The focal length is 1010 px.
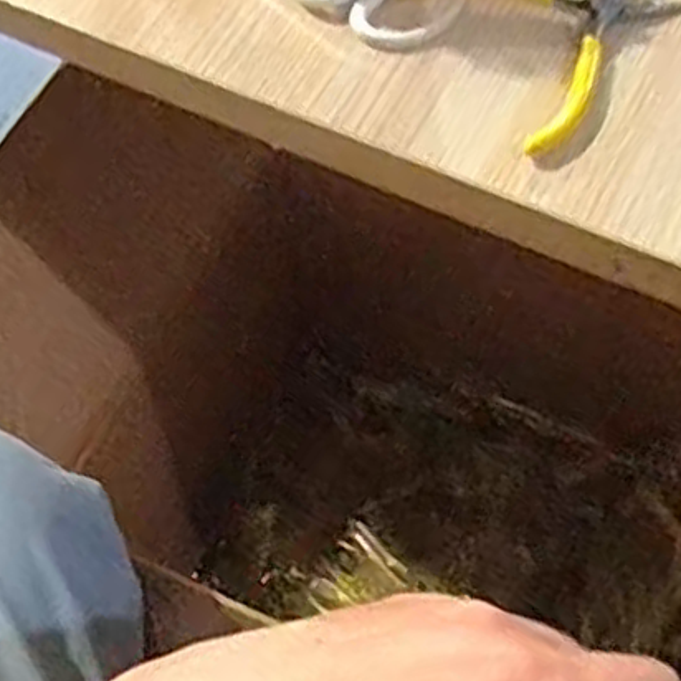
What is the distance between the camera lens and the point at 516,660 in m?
0.265

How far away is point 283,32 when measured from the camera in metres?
0.429

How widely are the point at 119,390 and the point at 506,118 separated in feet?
1.207

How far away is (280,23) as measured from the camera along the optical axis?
0.430 metres

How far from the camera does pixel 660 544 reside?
85.3 centimetres

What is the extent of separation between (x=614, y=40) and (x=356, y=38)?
107 mm

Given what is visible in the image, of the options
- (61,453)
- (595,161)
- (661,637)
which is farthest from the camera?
(661,637)

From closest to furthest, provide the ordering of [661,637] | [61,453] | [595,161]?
1. [595,161]
2. [61,453]
3. [661,637]

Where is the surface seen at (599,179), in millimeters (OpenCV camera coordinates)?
(99, -62, 384)

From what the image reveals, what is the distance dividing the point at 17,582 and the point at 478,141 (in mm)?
293

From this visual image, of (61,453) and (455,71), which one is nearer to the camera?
(455,71)

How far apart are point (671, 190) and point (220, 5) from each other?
206 millimetres

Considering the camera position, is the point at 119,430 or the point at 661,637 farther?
the point at 661,637

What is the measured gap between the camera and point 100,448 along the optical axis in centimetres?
68.6

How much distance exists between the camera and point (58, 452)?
2.109 feet

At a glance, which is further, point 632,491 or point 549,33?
point 632,491

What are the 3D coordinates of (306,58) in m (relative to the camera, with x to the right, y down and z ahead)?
(-0.014, -0.119, 0.422)

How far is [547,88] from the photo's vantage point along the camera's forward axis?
1.330 feet

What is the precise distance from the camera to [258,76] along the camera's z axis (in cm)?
42.0

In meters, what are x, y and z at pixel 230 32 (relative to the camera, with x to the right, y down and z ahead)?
(-0.047, -0.132, 0.430)

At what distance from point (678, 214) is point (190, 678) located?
0.782 feet

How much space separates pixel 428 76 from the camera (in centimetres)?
41.4

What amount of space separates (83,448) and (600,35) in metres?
0.413
